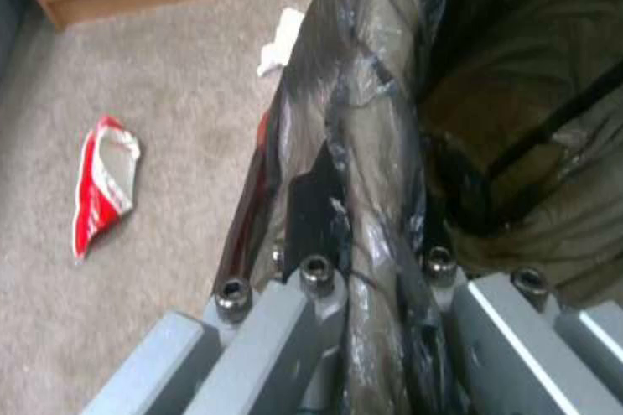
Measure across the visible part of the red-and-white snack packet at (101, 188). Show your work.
Actual size ≈ 8.0 cm
Endpoints: (77, 185), (132, 193)
Size in pixels = √((132 - 77)² + (193 - 185)²) = 56 px
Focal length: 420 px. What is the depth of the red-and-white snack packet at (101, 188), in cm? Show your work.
Distance from the camera = focal length · actual size / size in pixels = 420 · 8.0 / 56 = 60.0 cm
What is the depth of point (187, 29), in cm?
77.9
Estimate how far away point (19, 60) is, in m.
0.839
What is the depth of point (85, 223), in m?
0.584
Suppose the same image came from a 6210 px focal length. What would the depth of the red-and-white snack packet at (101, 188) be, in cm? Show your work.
Distance from the camera = focal length · actual size / size in pixels = 6210 · 8.0 / 56 = 887.1 cm
